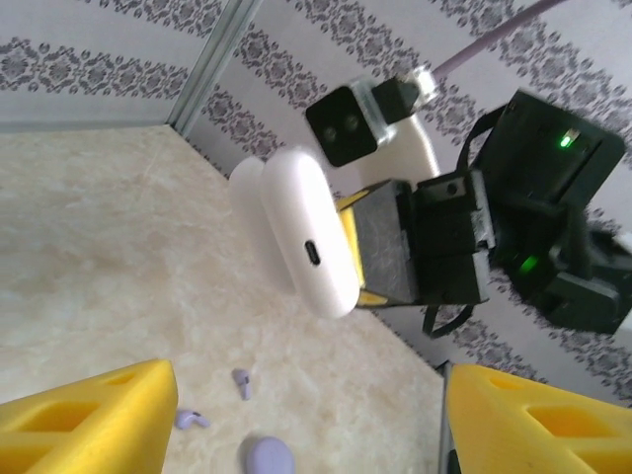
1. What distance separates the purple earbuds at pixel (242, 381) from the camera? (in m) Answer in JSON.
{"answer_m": 0.423}
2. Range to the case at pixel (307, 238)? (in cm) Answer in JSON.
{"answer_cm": 12.3}
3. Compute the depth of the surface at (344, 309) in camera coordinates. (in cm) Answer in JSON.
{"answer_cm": 13.2}
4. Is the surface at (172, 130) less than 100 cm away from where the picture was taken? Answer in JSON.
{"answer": true}
